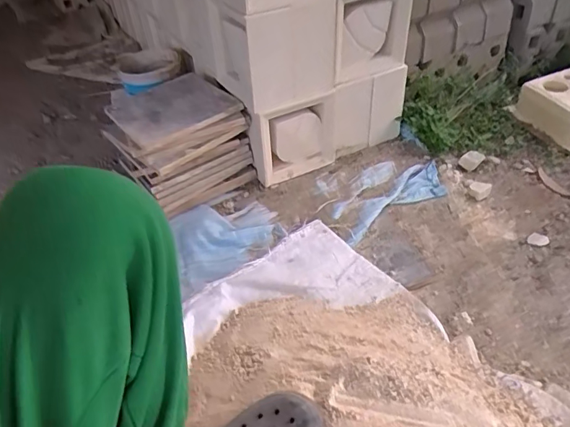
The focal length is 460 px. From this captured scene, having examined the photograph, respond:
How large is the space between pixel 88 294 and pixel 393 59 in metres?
1.001

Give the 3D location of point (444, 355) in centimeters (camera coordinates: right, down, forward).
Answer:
(24.7, 22.1, 72.2)

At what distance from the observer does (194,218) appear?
3.301 ft

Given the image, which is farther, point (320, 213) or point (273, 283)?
point (320, 213)

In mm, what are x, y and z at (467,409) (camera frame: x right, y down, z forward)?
(243, 262, 621)

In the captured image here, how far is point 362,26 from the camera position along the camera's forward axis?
105.7 centimetres

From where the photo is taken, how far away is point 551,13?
1347mm

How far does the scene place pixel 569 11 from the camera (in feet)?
4.482

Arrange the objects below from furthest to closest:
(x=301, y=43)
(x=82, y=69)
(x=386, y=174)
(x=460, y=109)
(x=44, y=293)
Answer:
(x=82, y=69)
(x=460, y=109)
(x=386, y=174)
(x=301, y=43)
(x=44, y=293)

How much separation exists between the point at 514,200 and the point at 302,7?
0.637 meters

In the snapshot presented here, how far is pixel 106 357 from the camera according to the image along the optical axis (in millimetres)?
317

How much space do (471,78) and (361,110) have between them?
406mm

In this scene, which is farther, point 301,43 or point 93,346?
point 301,43

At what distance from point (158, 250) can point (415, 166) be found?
91.2cm

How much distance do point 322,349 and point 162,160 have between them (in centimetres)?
48.3

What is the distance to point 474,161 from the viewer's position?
3.733ft

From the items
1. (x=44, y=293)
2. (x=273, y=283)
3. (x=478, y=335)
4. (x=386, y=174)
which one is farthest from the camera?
(x=386, y=174)

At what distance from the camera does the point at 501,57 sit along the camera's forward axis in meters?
1.345

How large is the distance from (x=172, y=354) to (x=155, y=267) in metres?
0.100

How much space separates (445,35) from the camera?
3.998ft

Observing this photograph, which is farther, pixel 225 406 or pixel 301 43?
pixel 301 43

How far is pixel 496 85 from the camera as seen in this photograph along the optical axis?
4.481 feet

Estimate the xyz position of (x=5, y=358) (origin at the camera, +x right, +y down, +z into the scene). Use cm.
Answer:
(-18.2, 9.5, 29.3)
